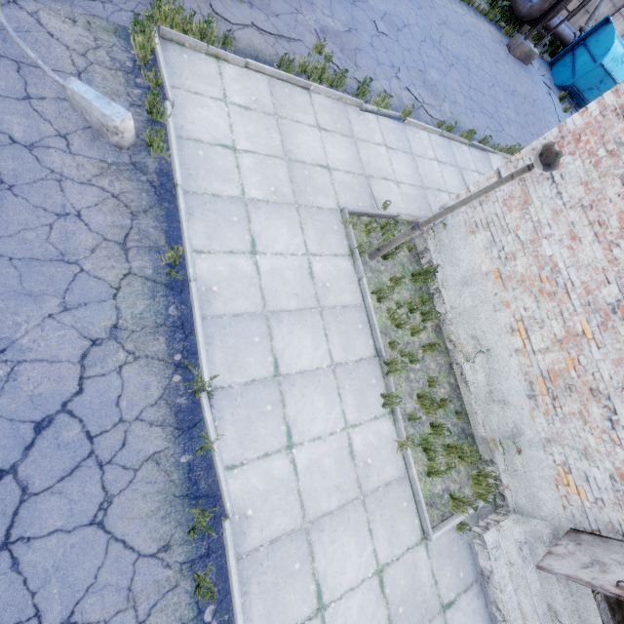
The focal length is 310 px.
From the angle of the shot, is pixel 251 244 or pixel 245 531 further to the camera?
pixel 251 244

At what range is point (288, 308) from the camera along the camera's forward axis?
5.06m

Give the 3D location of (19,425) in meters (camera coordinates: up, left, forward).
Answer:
(-1.14, 2.95, 3.14)

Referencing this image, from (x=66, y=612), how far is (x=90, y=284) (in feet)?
10.9

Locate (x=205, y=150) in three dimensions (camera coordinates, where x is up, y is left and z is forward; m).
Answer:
(2.66, 1.76, 5.15)

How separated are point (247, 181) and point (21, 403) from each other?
14.0 ft

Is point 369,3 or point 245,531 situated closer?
point 245,531

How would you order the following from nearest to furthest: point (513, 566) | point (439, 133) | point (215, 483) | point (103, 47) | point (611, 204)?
point (215, 483)
point (611, 204)
point (103, 47)
point (513, 566)
point (439, 133)

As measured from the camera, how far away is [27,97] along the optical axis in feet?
13.3

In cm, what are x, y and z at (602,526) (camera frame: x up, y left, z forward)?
(-322, -437, 470)

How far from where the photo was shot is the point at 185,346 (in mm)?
4129

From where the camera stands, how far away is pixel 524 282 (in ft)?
17.6

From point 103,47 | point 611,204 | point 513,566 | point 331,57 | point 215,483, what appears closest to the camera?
point 215,483

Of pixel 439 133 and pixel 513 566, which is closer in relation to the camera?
pixel 513 566

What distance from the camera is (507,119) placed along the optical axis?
12531 mm

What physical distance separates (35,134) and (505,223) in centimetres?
717

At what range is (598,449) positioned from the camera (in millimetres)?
4672

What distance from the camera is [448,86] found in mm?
10672

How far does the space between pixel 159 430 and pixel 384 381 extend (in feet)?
11.9

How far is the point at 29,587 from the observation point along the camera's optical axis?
2.87 meters

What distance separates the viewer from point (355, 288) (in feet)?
19.4

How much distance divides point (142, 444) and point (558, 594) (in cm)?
676

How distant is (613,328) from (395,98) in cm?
771
